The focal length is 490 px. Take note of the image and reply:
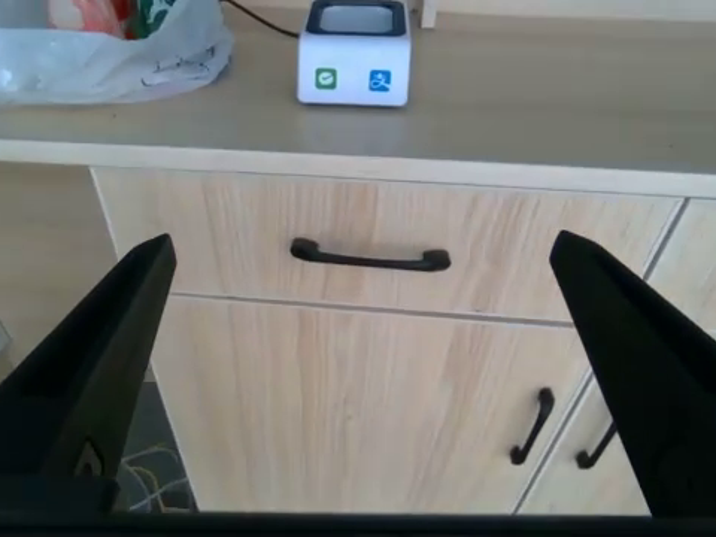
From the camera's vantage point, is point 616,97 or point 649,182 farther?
point 616,97

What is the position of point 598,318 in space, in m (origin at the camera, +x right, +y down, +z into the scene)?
(0.051, 0.011, 0.106)

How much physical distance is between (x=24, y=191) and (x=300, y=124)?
30.83 inches

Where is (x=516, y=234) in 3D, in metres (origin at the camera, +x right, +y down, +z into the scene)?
(0.127, -0.026, 0.398)

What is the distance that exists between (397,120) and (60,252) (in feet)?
2.893

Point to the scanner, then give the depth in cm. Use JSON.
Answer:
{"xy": [355, 70], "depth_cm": 40.3}

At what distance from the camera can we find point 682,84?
1.728 feet

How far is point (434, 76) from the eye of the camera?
497 mm

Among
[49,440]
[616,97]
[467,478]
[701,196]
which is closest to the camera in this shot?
[49,440]

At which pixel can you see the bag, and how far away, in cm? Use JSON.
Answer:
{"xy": [79, 60], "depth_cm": 33.3}

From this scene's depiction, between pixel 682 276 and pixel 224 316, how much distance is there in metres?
0.409

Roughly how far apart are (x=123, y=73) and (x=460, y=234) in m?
0.297

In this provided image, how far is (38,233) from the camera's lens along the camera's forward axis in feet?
3.153

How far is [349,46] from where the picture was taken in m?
0.393

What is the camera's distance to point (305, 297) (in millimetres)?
440

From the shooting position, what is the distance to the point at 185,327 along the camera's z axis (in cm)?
46.7

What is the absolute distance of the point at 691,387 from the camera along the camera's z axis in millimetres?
79

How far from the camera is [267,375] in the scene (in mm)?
509

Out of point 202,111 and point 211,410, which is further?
point 211,410
